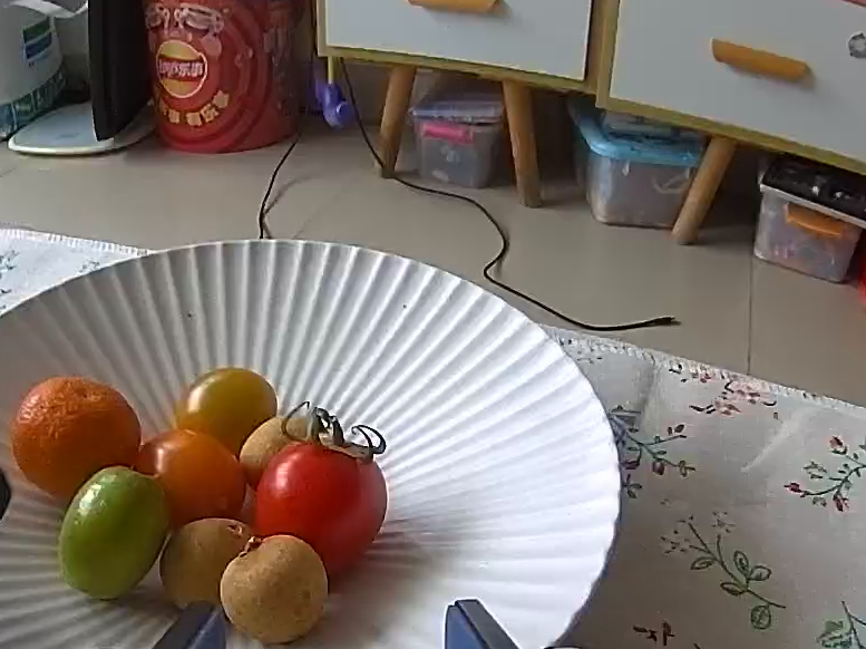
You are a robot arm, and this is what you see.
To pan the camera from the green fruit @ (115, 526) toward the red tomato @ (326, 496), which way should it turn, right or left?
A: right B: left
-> A: right
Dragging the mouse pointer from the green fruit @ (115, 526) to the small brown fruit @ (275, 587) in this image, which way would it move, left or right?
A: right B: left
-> A: right
